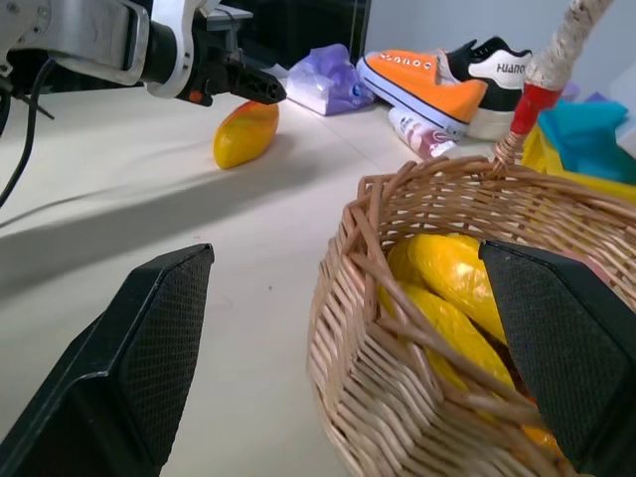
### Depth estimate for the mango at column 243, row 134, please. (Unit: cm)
42 cm

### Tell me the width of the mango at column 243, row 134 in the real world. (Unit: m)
0.06 m

